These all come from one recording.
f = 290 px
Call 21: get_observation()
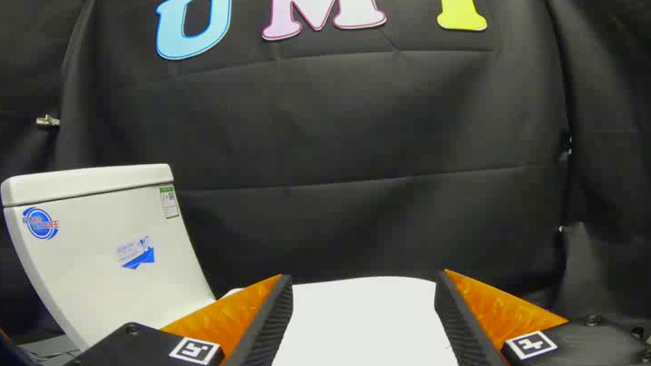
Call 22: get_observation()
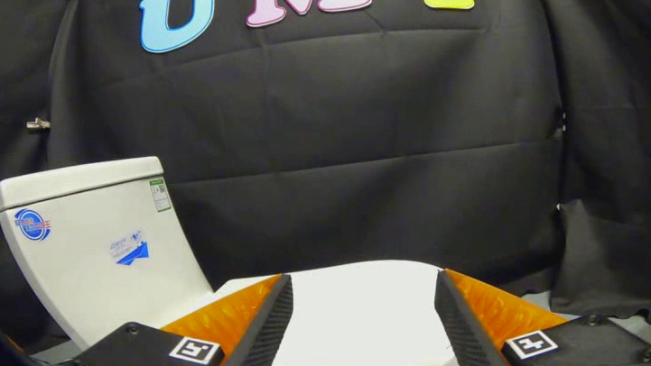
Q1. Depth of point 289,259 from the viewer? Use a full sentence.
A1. Measured from the camera, point 289,259 is 80 centimeters away.

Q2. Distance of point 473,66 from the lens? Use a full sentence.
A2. Relative to the camera, point 473,66 sits at a depth of 64 centimeters.

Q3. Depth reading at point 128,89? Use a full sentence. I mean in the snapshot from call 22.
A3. Looking through the camera, point 128,89 is about 71 centimeters away.

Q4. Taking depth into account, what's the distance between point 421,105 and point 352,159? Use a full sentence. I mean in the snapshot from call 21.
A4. A straight line from point 421,105 to point 352,159 would be 24 centimeters long.

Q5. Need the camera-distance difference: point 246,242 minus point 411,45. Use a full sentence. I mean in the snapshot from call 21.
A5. The depth of point 246,242 minus the depth of point 411,45 comes out to 15 centimeters.

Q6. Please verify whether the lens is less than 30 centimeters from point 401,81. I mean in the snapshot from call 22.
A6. No.

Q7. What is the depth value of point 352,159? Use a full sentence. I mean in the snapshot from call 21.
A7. Point 352,159 is at a depth of 74 centimeters.

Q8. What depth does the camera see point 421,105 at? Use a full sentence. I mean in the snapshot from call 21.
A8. From the lens, point 421,105 is about 69 centimeters away.

